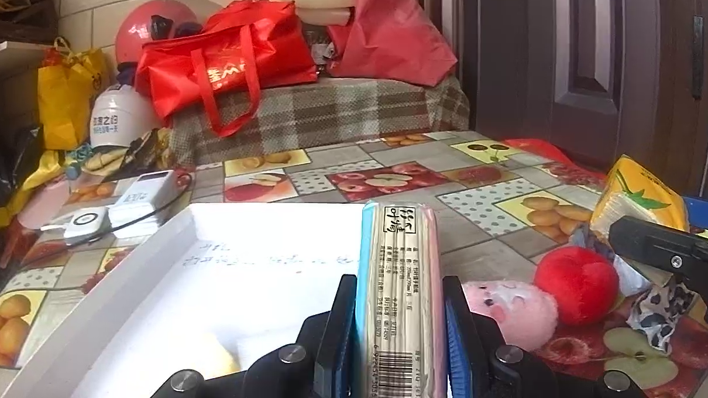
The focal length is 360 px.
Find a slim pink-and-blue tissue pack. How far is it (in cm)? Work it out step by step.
Position in the image: (399, 316)
Opposite edges: (355, 318), (443, 320)
Size in pixels = sqrt((443 - 355)^2 + (320 - 318)^2) = 88 px
Actual size ≈ 2.4 cm
Depth = focal length * actual size / size in pixels = 360 * 2.4 / 88 = 9.8 cm
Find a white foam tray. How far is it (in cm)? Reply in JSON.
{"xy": [110, 334], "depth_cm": 19.6}
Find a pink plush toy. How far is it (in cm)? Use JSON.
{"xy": [511, 308], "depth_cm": 20.5}
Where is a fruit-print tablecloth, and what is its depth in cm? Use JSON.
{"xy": [478, 194], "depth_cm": 48.3}
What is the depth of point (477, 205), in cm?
44.8
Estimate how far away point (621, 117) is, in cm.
70.2
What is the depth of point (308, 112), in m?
0.78
